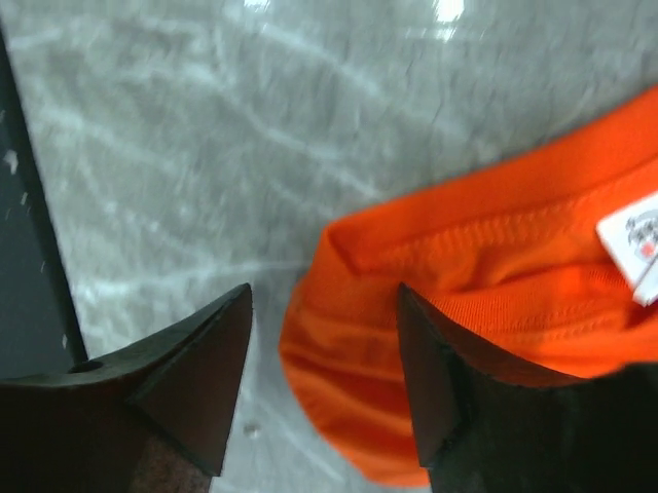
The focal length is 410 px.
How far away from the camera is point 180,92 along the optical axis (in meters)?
0.130

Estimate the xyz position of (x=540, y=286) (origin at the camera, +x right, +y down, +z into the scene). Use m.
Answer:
(0.070, 0.014, 0.139)

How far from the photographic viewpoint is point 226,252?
0.503 ft

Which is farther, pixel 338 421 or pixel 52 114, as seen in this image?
pixel 338 421

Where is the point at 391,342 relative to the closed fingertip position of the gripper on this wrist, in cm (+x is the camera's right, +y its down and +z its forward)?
(2.6, 1.9, 0.6)

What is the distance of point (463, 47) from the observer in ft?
0.394

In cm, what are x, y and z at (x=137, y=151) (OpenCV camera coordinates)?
(-6.9, -3.2, 13.9)

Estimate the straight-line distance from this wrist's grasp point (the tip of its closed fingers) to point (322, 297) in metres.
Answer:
0.003

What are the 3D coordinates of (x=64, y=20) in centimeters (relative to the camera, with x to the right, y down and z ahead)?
(-8.4, -6.9, 12.3)

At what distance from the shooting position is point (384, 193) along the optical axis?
14.1cm

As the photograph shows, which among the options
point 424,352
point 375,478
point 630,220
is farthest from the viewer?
point 375,478

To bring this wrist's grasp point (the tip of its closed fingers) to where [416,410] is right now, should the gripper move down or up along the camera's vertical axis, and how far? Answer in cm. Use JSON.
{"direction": "down", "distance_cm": 2.7}

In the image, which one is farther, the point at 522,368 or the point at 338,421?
the point at 338,421

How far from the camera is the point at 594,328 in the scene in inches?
5.32

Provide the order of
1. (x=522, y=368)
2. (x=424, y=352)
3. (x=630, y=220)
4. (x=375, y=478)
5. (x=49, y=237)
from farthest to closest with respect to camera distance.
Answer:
(x=375, y=478), (x=49, y=237), (x=630, y=220), (x=424, y=352), (x=522, y=368)

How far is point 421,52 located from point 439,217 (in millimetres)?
52

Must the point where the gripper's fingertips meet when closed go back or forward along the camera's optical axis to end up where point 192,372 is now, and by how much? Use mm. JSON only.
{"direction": "back", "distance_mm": 60}

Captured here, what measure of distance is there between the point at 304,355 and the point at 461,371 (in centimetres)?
9.6

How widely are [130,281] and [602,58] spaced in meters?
0.182

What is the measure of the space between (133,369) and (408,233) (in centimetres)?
9.6

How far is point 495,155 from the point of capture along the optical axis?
0.436ft

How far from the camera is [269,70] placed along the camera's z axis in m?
0.126

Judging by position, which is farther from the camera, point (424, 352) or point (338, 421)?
point (338, 421)

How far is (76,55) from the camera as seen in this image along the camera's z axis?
5.00 inches

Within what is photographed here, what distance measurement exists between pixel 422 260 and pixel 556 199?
0.047 metres

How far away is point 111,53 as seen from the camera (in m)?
0.126

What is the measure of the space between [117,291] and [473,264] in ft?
0.457
